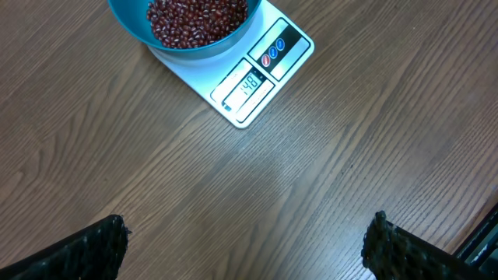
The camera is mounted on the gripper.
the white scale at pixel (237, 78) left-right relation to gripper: left
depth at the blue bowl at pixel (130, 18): 271 millimeters
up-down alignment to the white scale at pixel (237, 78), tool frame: 1 millimeter up
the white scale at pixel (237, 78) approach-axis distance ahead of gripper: 254 millimeters
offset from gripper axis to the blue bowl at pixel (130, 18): 130 millimeters left; 72 millimeters up
